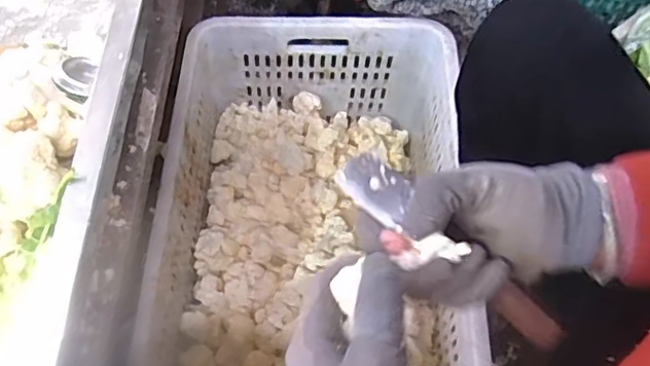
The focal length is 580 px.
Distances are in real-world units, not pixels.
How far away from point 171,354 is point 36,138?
324mm

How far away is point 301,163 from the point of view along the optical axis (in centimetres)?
84.2

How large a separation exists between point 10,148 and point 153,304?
8.70 inches

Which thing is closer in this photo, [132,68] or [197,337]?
[132,68]

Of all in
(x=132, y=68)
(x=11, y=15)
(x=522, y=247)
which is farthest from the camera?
(x=11, y=15)

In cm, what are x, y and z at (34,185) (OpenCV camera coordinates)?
(-25.2, 0.2, 47.7)

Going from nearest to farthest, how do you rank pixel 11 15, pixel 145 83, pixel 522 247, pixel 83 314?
pixel 522 247, pixel 83 314, pixel 145 83, pixel 11 15

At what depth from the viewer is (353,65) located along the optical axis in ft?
2.817

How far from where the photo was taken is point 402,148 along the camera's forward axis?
0.945m

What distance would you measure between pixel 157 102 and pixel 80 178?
160 millimetres

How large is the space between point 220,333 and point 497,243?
49.0 centimetres

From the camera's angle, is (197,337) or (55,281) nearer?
(55,281)

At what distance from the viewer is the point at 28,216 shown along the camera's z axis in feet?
1.568

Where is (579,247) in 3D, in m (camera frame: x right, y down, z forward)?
(0.149, 0.039, 0.363)

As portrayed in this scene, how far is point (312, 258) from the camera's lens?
0.739 metres

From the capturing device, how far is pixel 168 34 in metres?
0.657

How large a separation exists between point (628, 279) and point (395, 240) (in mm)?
150

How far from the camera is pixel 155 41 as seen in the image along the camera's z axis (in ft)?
2.052

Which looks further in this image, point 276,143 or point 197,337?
point 276,143

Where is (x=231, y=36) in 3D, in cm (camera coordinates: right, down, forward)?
(-13.1, -20.4, 80.4)

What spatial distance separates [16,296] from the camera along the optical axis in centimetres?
47.1

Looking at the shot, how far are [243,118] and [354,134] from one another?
0.580 feet

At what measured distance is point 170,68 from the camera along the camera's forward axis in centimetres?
64.8
